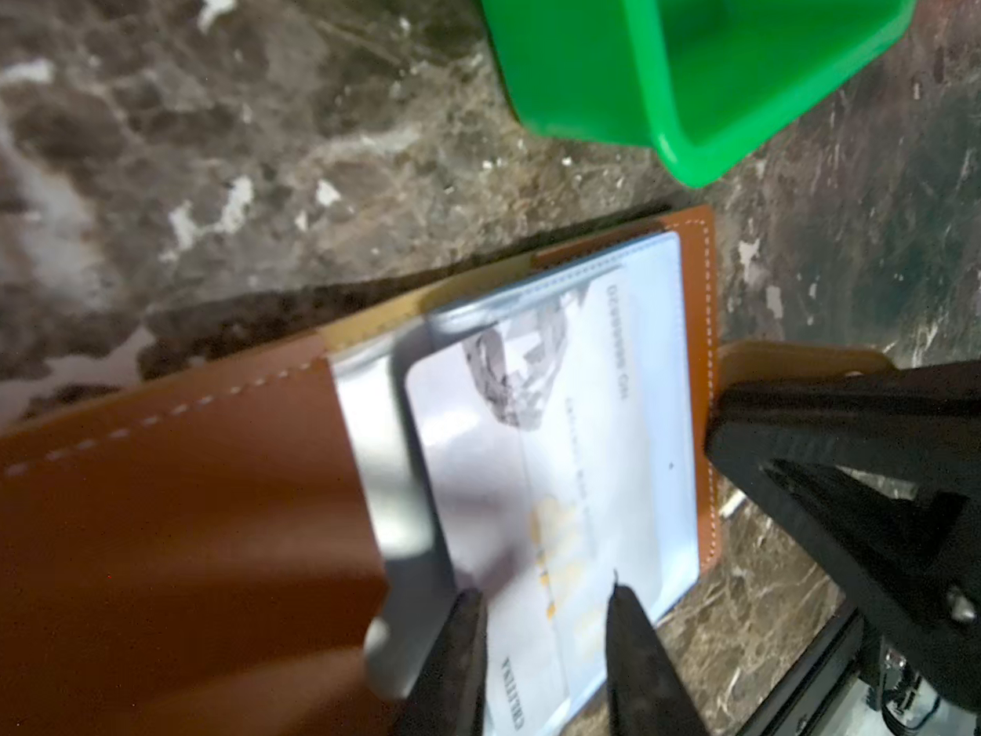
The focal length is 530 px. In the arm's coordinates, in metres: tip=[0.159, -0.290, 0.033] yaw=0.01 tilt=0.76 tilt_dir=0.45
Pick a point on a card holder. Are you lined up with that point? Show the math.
Card holder: at (89, 552)
Spot straight below the gripper: (497, 586)
Offset right in the picture: about -0.058 m
Offset up in the picture: about 0.029 m
Picture right, in the arm's axes = (cos(yaw), sin(yaw)) = (cos(0.01), sin(0.01)) = (1.000, 0.010)
Picture up, in the arm's axes = (-sin(yaw), cos(yaw)) = (-0.010, 1.000)
Move = offset right * picture right + offset up * picture up = -0.058 * (1.000, 0.010) + 0.029 * (-0.010, 1.000) = (-0.058, 0.028) m
New position = tip + move = (0.159, -0.290) + (-0.058, 0.028) = (0.101, -0.262) m
Length of the move = sqrt((-0.058)^2 + 0.028^2) = 0.064 m
Lined up (within 0.02 m)? 0.064 >= 0.02, so no
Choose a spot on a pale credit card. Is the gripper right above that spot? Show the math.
Pale credit card: at (561, 470)
Spot straight below the gripper: (497, 586)
Offset right in the picture: about 0.016 m
Offset up in the picture: about 0.017 m
Picture right, in the arm's axes = (cos(yaw), sin(yaw)) = (cos(0.01), sin(0.01)) = (1.000, 0.010)
Picture up, in the arm's axes = (-sin(yaw), cos(yaw)) = (-0.010, 1.000)
Move = offset right * picture right + offset up * picture up = 0.016 * (1.000, 0.010) + 0.017 * (-0.010, 1.000) = (0.016, 0.017) m
New position = tip + move = (0.159, -0.290) + (0.016, 0.017) = (0.175, -0.273) m
Length of the move = sqrt(0.016^2 + 0.017^2) = 0.023 m
Lined up (within 0.02 m)? 0.023 >= 0.02, so no
